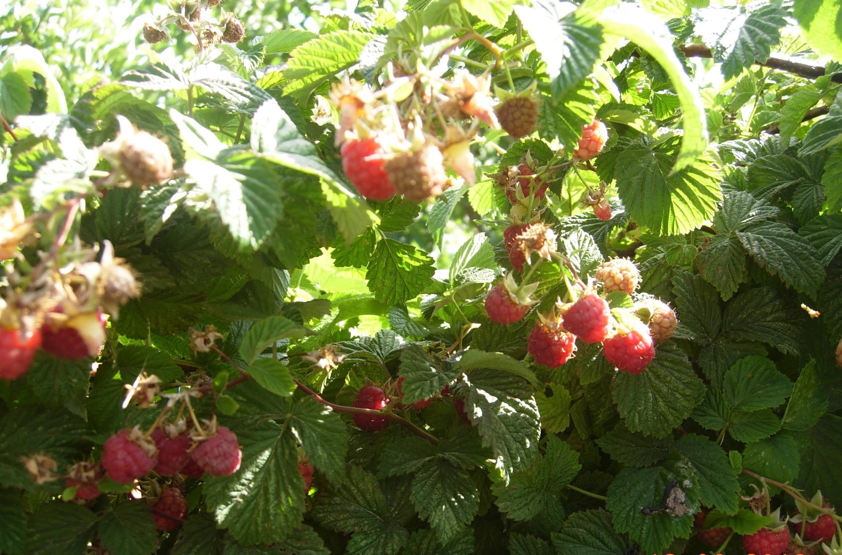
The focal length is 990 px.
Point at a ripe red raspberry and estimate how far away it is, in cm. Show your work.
Pixel: (75, 336)
Edge pixels: (41, 346), (104, 327)
Apparent span = sqrt((104 - 41)**2 + (346 - 327)**2) = 66 px
True span ~ 2.0 cm
Depth = focal length * true span / apparent span = 990 * 2.0 / 66 = 30.0 cm
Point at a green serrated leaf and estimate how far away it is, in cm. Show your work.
Pixel: (504, 417)
Edge pixels: (484, 368), (524, 467)
Apparent span = sqrt((524 - 484)**2 + (467 - 368)**2) = 107 px
True span ~ 4.3 cm
Depth = focal length * true span / apparent span = 990 * 4.3 / 107 = 39.8 cm
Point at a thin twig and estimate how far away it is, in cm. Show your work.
Pixel: (370, 414)
Edge pixels: (293, 378), (438, 439)
Apparent span = sqrt((438 - 293)**2 + (439 - 378)**2) = 157 px
True span ~ 6.7 cm
Depth = focal length * true span / apparent span = 990 * 6.7 / 157 = 42.2 cm
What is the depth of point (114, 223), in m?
0.36
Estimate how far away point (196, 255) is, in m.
0.38
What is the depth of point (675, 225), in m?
0.45
